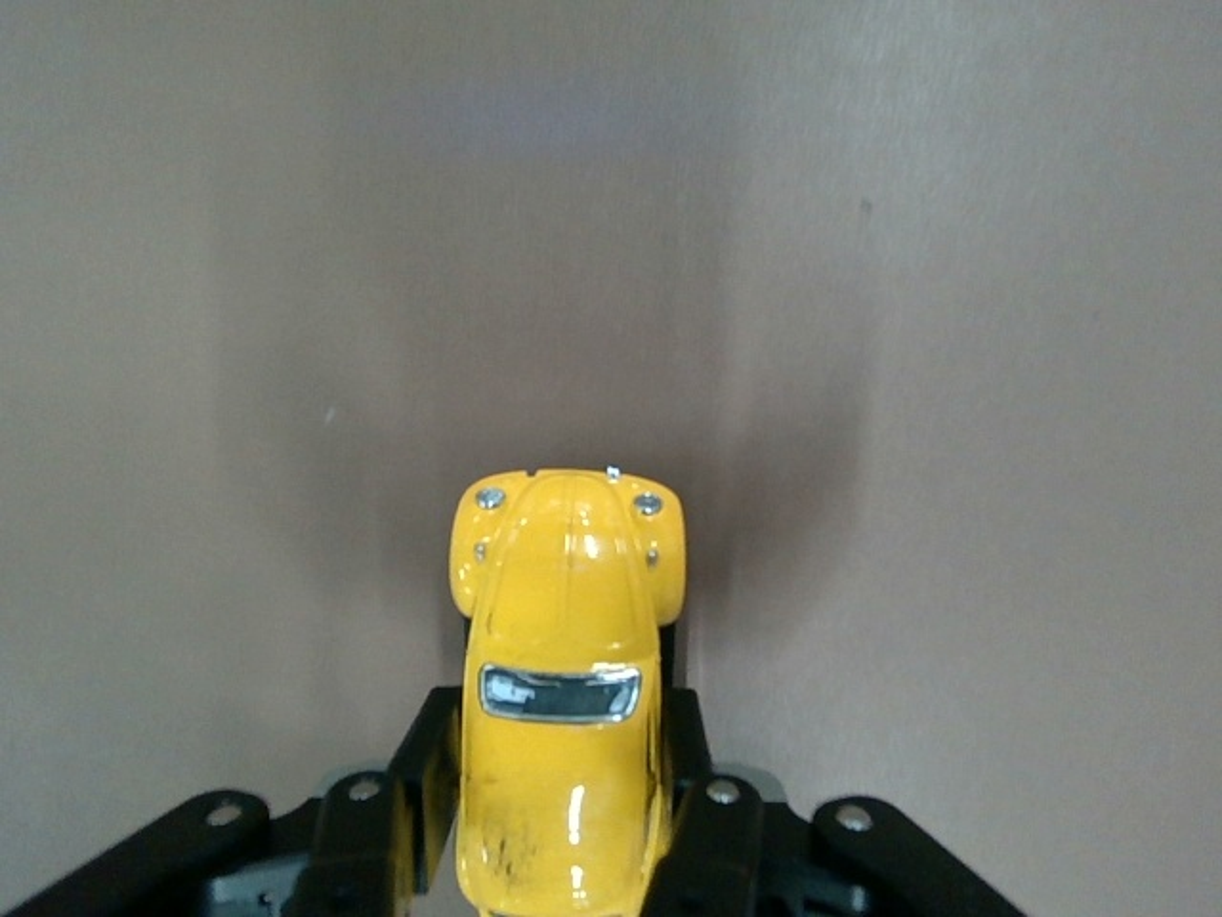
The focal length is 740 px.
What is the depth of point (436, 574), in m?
0.17
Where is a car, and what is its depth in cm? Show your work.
Position in the image: (562, 688)
Edges: (463, 692), (659, 692)
Size in the image = 659 − 463 = 196 px
Actual size ≈ 3.6 cm
Distance = focal length × actual size / size in the image = 740 × 3.6 / 196 = 13.6 cm
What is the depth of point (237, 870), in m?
0.10
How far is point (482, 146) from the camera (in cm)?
15.4
